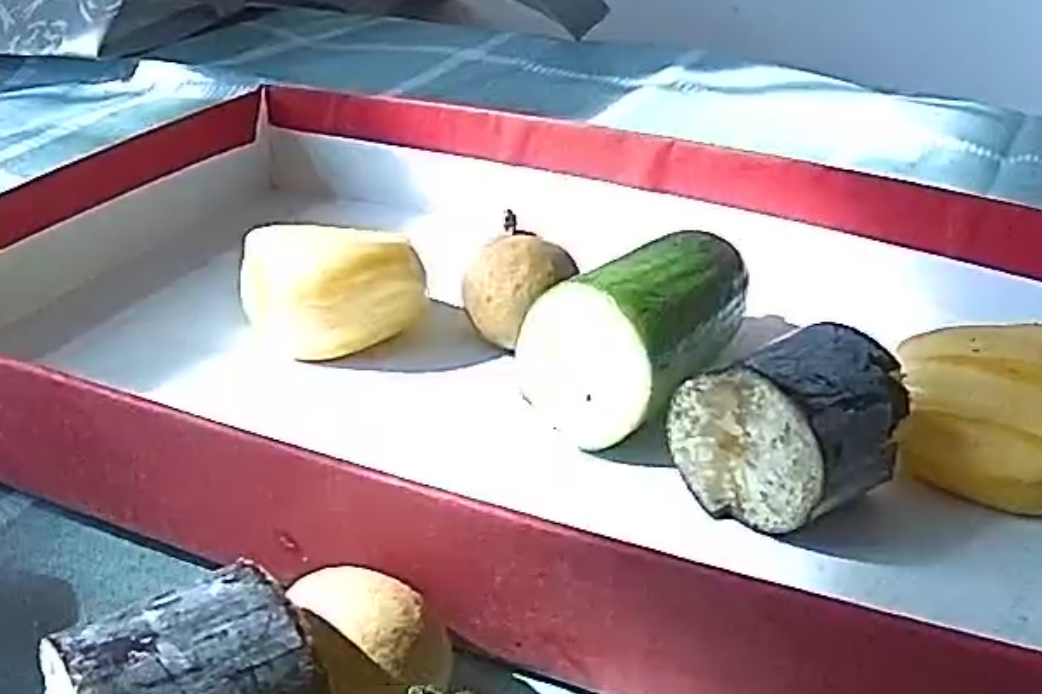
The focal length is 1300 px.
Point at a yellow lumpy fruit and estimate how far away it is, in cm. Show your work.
Location: (334, 295)
Endpoints: (239, 293), (426, 293)
Apparent size = 426 − 239 = 187 px
Physical size ≈ 4.4 cm
Depth = focal length × physical size ÷ apparent size = 1300 × 4.4 ÷ 187 = 30.6 cm
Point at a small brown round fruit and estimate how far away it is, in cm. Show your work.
Location: (516, 282)
Endpoints: (475, 330), (543, 238)
Apparent size = √((543 − 475)² + (330 − 238)²) = 114 px
Physical size ≈ 2.6 cm
Depth = focal length × physical size ÷ apparent size = 1300 × 2.6 ÷ 114 = 29.6 cm
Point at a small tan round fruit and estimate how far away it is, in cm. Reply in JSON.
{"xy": [378, 637], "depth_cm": 18.8}
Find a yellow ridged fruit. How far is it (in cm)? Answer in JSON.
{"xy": [1001, 416], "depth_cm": 24.5}
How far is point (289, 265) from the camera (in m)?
0.293
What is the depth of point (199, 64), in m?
0.535
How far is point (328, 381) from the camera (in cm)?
29.4
